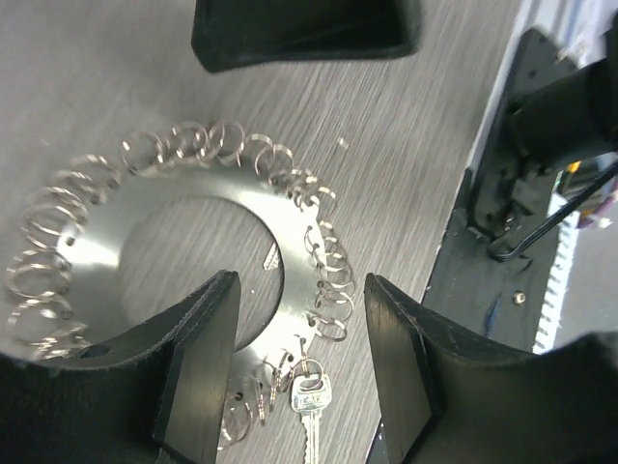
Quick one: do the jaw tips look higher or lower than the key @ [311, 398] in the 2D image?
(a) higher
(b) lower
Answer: a
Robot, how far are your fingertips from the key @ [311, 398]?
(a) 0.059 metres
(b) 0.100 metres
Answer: b
